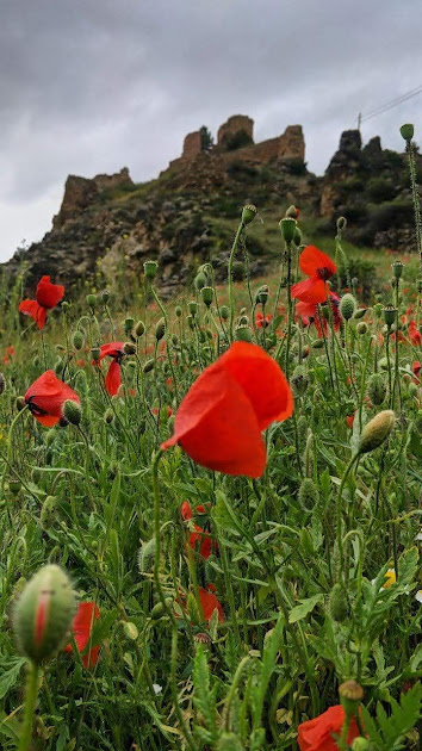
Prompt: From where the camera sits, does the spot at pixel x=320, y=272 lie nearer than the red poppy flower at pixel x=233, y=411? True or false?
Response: false

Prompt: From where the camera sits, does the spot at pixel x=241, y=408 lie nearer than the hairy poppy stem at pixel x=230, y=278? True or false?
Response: true

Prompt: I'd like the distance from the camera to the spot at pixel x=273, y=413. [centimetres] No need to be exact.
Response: approx. 44 cm

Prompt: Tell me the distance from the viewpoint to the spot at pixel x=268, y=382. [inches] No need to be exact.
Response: approx. 17 in

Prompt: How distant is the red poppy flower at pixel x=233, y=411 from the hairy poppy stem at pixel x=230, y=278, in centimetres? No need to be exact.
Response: approx. 26 cm

